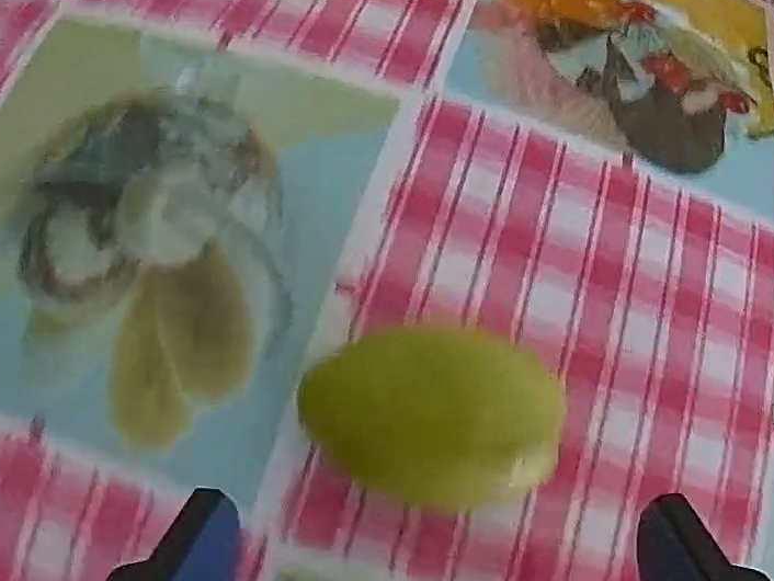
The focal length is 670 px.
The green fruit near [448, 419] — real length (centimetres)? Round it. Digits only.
5
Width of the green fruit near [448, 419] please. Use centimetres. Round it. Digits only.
4
